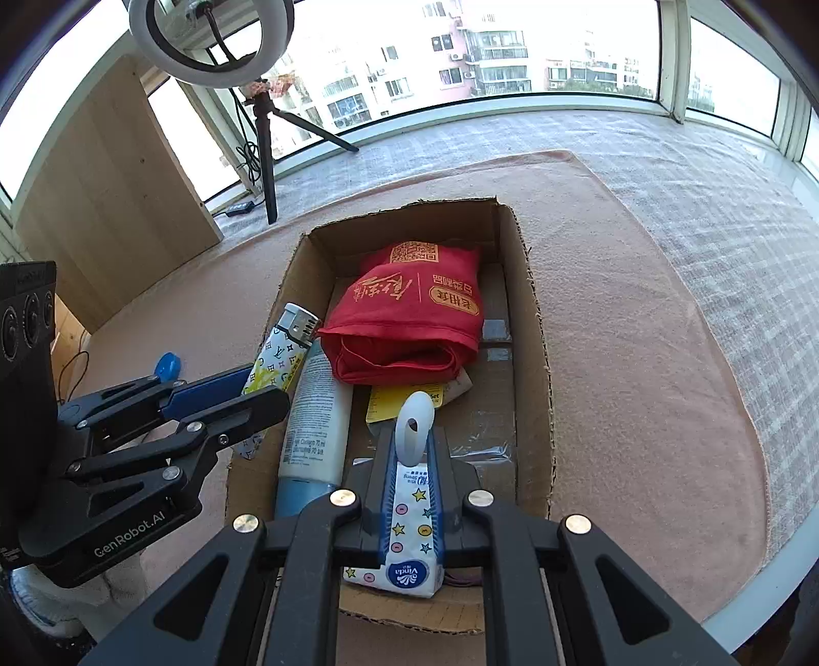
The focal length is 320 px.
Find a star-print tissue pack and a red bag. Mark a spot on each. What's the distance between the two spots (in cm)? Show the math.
Star-print tissue pack: at (413, 569), depth ~ 13.7 cm
Red bag: at (408, 322), depth ~ 18.6 cm
Difference across the image ~ 13.0 cm
Depth difference = 18.6 - 13.7 = 4.9 cm
Distance = sqrt(difference across the image**2 + depth difference**2) = sqrt(13.0**2 + 4.9**2) = 13.9 cm
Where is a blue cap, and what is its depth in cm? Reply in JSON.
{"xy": [297, 493], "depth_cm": 17.0}
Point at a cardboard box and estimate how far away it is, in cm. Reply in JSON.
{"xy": [499, 424], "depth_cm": 19.5}
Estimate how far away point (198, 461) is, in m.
0.090
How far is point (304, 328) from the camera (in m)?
0.150
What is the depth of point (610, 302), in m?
0.217
